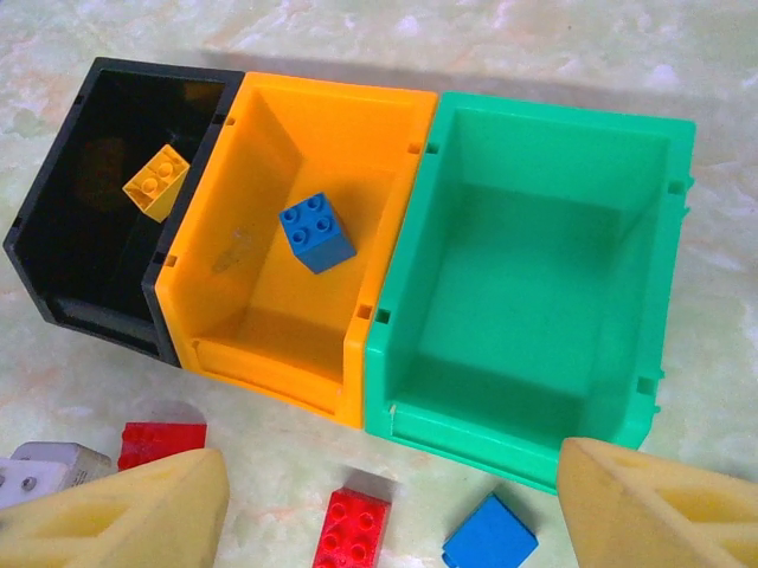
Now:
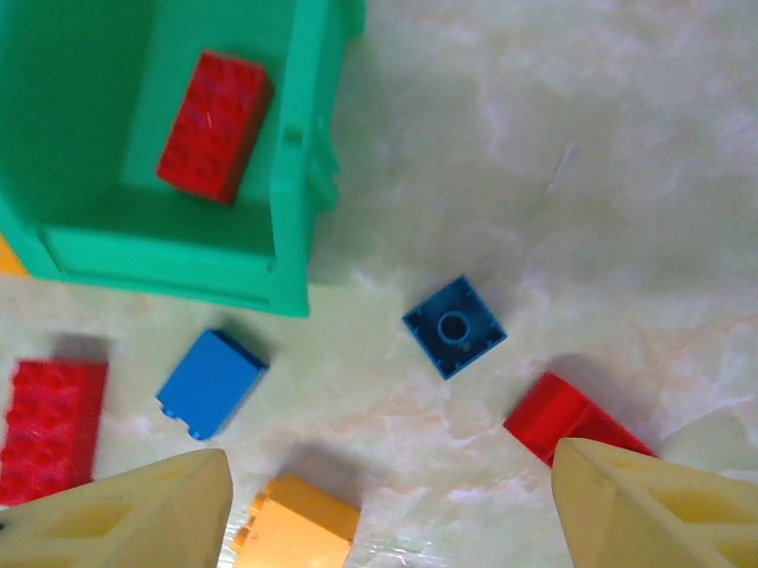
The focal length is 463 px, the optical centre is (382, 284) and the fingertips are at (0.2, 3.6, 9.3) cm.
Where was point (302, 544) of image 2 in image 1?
out of view
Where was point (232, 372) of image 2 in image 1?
[513, 539]
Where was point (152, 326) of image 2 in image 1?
[431, 478]
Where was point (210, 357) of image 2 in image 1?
[493, 522]
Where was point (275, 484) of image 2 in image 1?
out of view
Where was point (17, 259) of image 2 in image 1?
[362, 419]
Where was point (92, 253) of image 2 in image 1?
[426, 427]
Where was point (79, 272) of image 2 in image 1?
[404, 436]
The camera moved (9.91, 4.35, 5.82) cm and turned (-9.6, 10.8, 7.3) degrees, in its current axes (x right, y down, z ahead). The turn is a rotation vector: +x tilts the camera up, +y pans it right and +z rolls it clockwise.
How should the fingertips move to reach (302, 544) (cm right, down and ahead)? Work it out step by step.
In image 1: out of view, so can't triangulate
Estimated depth ≈ 17.7 cm
Right of the camera ≈ -3.1 cm
Down from the camera ≈ 10.1 cm
From the fingertips = (right, down, depth) - fingertips = (-3.1, 10.1, 17.7) - (0.2, 3.6, 9.3) = (-3.3, 6.5, 8.4) cm
Between the fingers? no
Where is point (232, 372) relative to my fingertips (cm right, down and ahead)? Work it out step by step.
In image 1: (513, 539)
Lens distortion: small
With the camera's turn undone = (513, 539) rotated by (9.6, -10.8, -7.3) degrees = (440, 427)
Shift in x = 440 - 232 = 208 px
Pixels from centre = 440 - 382 = 58 px
Depth = (focal length × move right - pixels from centre × move ahead) / shift = (463 × 9.91 - 58 × 5.82) / 208 = (4588.33 - 337.56) / 208 = 4250.77 / 208 = 20.4 cm
Right of the camera = (x - centre x) × depth / focal length = (232 - 382) × 20.4 / 463 = -6.6 cm
Down from the camera = (y - centre y) × depth / focal length = (372 - 284) × 20.4 / 463 = 3.9 cm
From the fingertips = (right, down, depth) - fingertips = (-6.6, 3.9, 20.4) - (0.2, 3.6, 9.3) = (-6.8, 0.3, 11.1) cm
Between the fingers? no
